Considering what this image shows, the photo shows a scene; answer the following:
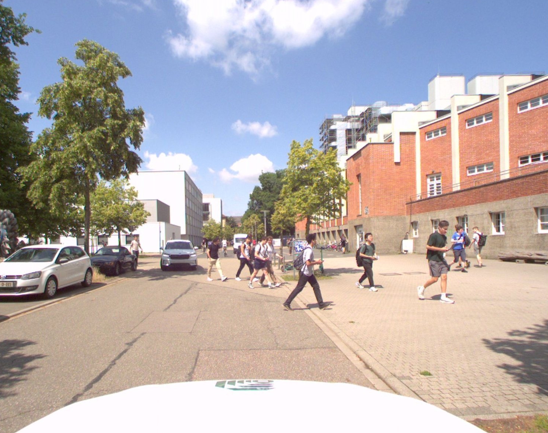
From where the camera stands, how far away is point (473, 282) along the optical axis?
40.0 feet

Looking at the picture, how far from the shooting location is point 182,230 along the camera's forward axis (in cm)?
7093

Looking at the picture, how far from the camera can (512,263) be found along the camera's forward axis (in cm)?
1830

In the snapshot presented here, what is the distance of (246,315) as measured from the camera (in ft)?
24.4

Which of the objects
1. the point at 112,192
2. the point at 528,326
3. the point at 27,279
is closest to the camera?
the point at 528,326

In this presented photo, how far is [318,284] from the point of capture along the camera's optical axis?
12880mm

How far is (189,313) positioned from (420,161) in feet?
90.0

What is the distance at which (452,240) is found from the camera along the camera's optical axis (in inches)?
587

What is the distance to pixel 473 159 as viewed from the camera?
89.0 ft

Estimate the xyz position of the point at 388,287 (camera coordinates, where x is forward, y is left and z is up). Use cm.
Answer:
(1222, -372, -235)

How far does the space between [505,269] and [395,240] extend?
14.1m

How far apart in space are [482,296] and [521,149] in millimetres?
19179

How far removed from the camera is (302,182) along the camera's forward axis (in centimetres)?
1464

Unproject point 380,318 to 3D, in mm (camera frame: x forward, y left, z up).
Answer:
(7182, -2056, -1994)

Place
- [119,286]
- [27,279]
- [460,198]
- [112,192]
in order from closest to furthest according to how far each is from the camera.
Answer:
[27,279] → [119,286] → [460,198] → [112,192]

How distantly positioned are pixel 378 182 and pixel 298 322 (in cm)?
2522

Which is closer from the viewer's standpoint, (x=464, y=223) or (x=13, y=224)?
(x=13, y=224)

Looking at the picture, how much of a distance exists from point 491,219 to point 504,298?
13.4m

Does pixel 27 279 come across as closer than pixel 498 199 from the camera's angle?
Yes

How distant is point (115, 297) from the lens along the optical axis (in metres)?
9.69

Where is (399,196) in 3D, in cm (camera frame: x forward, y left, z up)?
(3044, -999, 145)

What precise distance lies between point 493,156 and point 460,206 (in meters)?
5.42

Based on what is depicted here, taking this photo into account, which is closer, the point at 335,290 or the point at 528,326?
the point at 528,326
